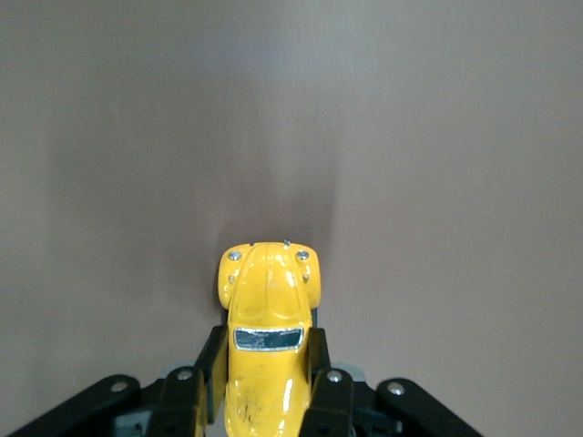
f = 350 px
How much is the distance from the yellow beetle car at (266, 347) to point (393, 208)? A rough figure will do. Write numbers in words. ninety-three millimetres
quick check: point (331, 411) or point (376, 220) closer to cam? point (331, 411)
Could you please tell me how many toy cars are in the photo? One toy car
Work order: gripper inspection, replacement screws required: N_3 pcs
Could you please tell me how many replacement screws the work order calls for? N_3 pcs
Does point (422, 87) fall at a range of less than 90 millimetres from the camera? no
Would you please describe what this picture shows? A black gripper is holding a shiny yellow toy car, shaped like a Beetle, in front of a plain grey surface.
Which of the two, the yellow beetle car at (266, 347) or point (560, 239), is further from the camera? point (560, 239)
